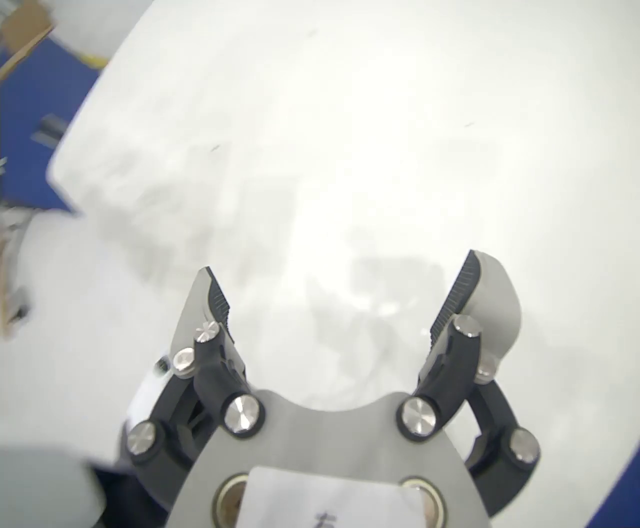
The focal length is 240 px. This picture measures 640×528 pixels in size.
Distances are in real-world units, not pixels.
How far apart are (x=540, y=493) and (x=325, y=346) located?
0.197 m

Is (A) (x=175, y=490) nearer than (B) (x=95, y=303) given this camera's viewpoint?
Yes

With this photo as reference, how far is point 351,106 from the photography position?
272 millimetres

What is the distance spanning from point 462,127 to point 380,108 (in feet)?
0.286

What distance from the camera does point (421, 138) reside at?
24.1 centimetres

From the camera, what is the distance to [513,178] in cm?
20.9

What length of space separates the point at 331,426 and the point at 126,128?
0.579m

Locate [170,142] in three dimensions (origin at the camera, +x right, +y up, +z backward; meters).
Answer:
(-0.248, 0.175, -0.357)

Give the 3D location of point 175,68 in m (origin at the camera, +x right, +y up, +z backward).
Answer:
(-0.277, 0.336, -0.400)

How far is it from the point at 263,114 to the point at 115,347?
0.386 m

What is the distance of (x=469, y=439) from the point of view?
18.1cm

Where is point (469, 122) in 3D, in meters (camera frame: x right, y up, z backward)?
(0.136, 0.129, -0.230)

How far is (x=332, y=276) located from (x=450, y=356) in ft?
0.561

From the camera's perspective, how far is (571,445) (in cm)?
16.2

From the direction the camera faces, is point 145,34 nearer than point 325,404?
No

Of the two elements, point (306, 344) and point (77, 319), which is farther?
point (77, 319)

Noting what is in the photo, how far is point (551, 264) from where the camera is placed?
7.46 inches

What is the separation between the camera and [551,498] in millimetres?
159

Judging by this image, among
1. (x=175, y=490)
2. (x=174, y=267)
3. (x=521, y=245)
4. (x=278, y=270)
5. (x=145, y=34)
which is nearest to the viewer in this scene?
(x=175, y=490)

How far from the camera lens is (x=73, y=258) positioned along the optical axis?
0.386 m

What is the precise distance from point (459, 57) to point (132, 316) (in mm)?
512

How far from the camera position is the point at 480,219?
0.211 meters

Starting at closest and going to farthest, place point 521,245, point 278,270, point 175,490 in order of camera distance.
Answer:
1. point 175,490
2. point 521,245
3. point 278,270
